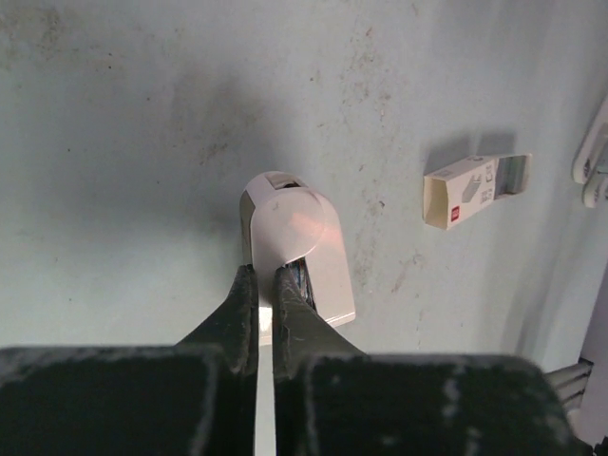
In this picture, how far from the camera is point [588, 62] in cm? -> About 38.8cm.
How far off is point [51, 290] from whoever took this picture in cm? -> The camera is 12.0cm from point [51, 290].
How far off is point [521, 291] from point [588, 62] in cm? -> Roughly 21.7cm in a straight line.
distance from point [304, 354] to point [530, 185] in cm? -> Looks like 34.7cm.
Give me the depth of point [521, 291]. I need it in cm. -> Depth: 39.6cm.
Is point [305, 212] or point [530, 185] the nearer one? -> Point [305, 212] is closest.
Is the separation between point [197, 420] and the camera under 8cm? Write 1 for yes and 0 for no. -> 1
